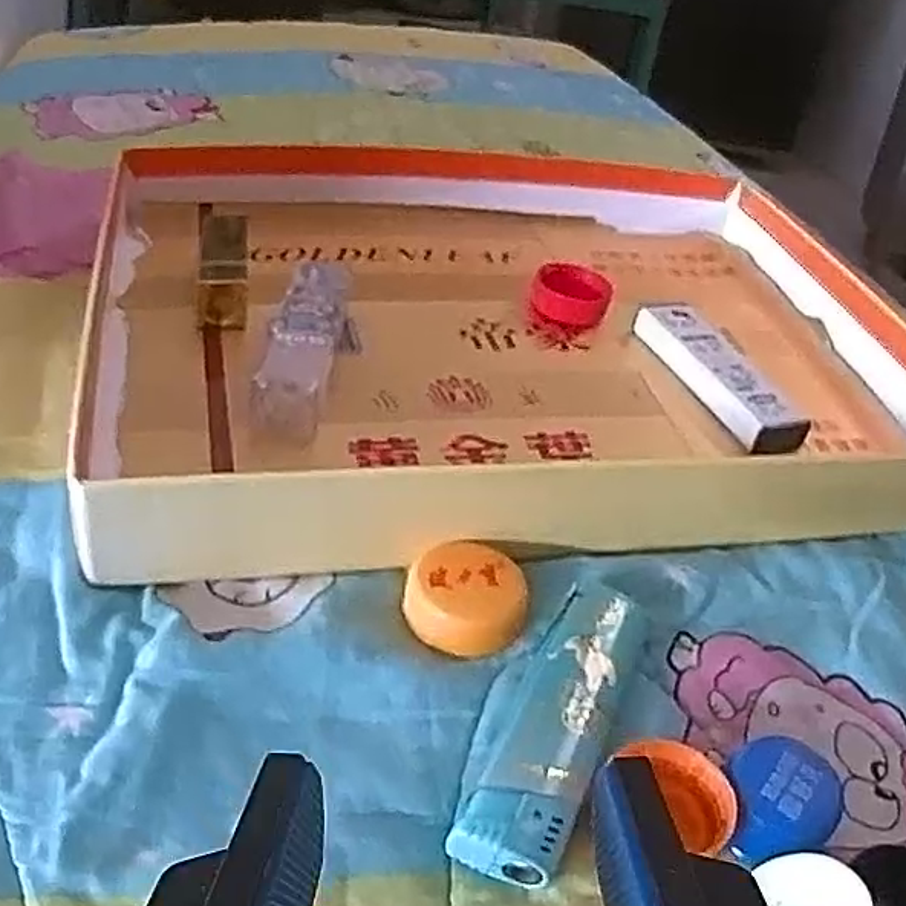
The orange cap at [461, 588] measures 3cm across.
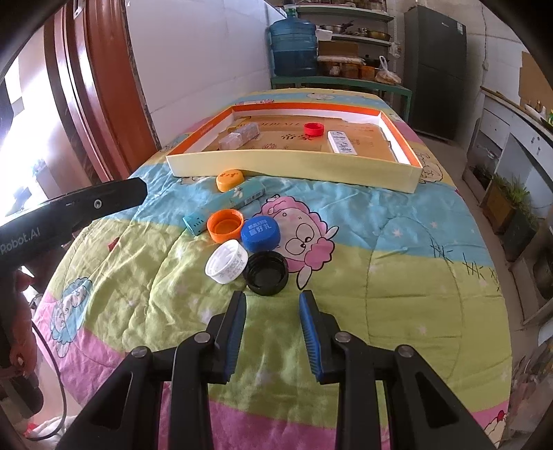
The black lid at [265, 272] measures 3cm across.
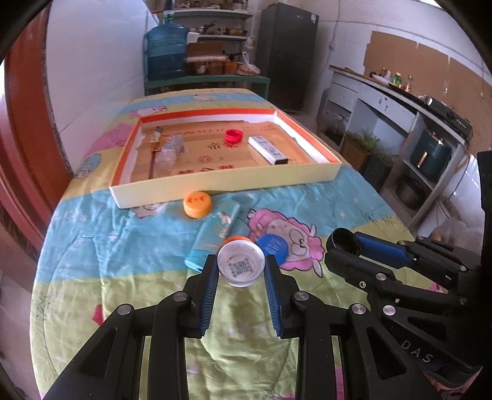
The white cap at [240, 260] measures 3cm across.
